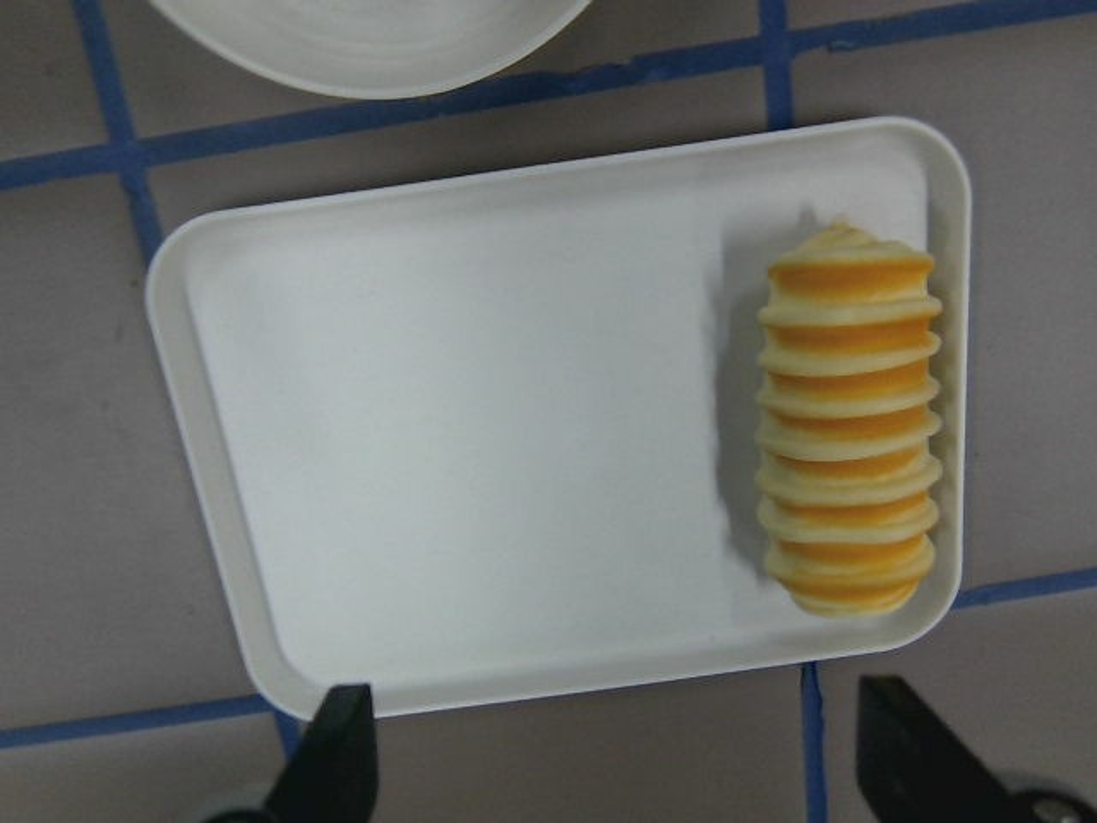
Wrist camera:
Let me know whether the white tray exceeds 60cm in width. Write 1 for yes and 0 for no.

0

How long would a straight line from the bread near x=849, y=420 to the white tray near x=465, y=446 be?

14.9cm.

